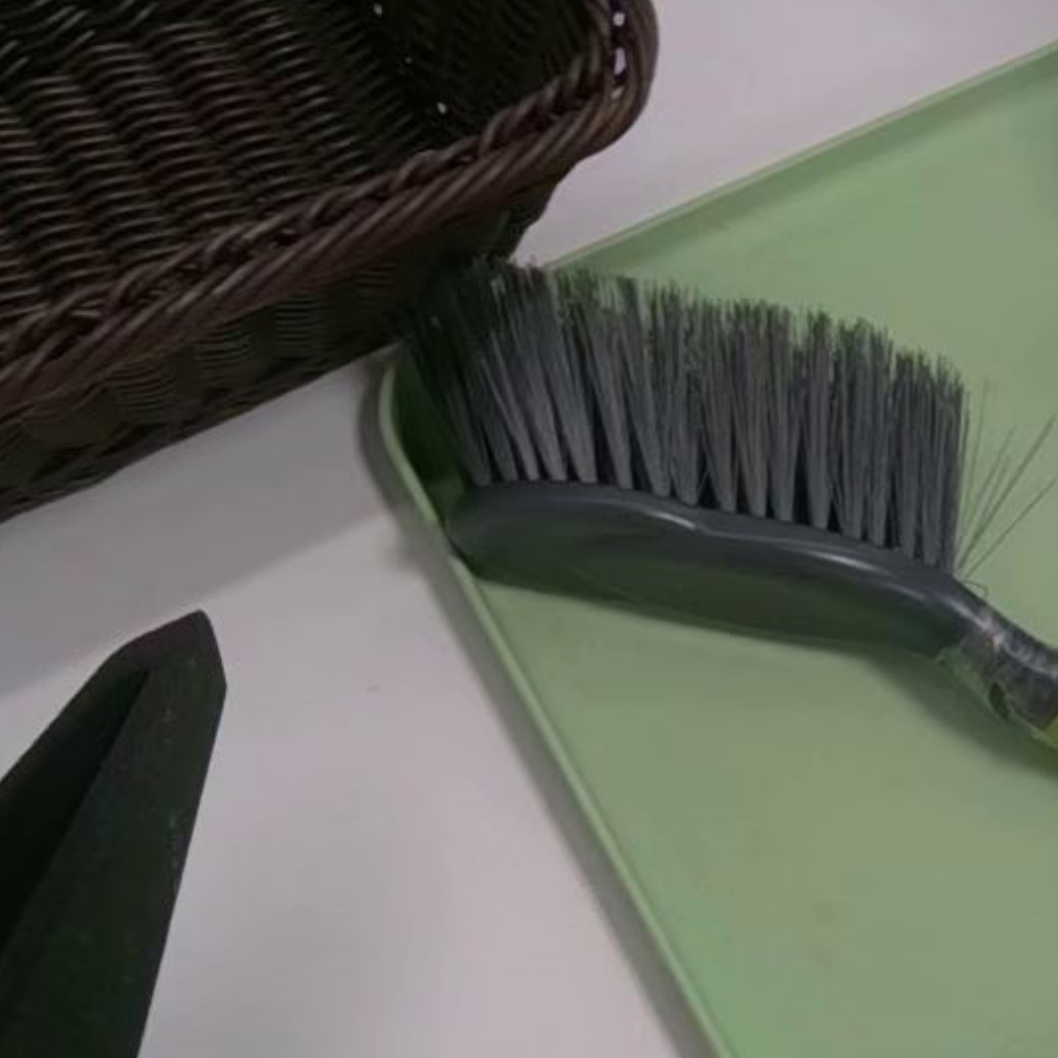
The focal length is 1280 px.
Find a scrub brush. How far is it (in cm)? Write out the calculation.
Pixel: (712, 449)
Edges: (777, 633), (876, 328)
Size in pixels = sqrt((876 - 777)**2 + (633 - 328)**2) = 321 px
True size ~ 8.1 cm
Depth = focal length * true size / size in pixels = 1280 * 8.1 / 321 = 32.3 cm
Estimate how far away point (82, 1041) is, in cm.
8.9
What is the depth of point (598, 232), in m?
0.386
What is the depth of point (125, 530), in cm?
35.5
